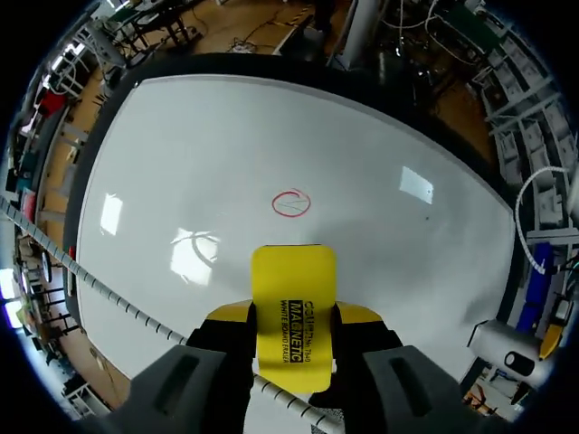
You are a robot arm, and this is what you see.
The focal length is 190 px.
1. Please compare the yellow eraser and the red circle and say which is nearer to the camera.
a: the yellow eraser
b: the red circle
a
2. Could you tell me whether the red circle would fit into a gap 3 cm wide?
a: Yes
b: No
b
